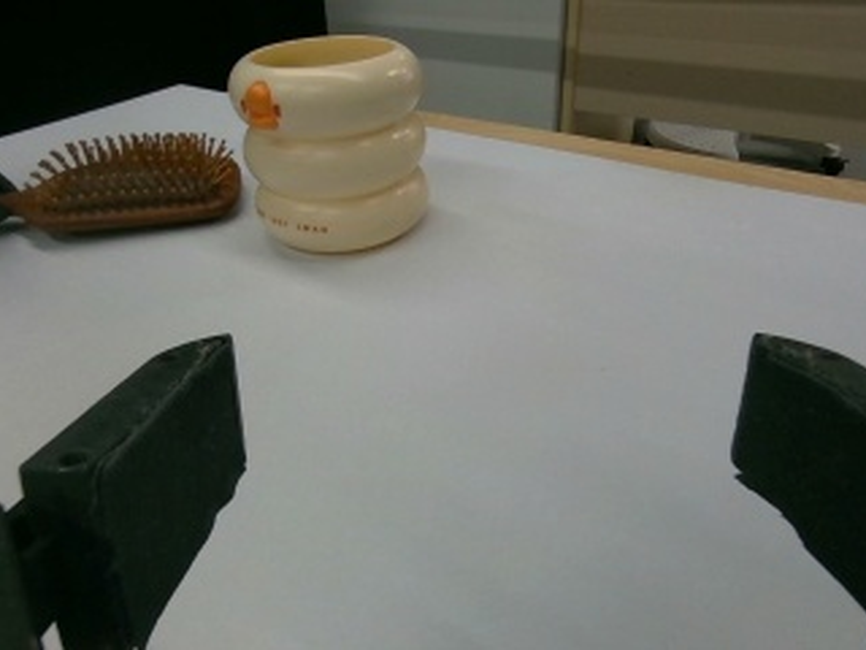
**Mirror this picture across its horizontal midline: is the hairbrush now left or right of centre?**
left

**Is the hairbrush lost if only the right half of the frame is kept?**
yes

